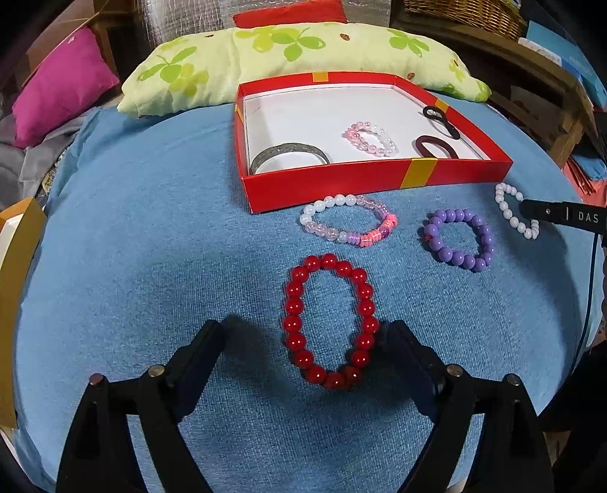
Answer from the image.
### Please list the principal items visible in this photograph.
Beaded bracelets, box, bands, cloth, pillows, gripper

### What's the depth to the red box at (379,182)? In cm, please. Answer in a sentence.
That's 15 cm.

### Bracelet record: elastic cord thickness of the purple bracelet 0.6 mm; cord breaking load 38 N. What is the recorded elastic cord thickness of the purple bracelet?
The recorded elastic cord thickness is 0.6 mm.

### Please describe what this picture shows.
A black two-fingered gripper is positioned over a bracelet on a cloth-covered surface, with other bracelets and an open box nearby.

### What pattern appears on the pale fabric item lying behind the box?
It bears a pattern of green leaves or clovers with small reddish spots.

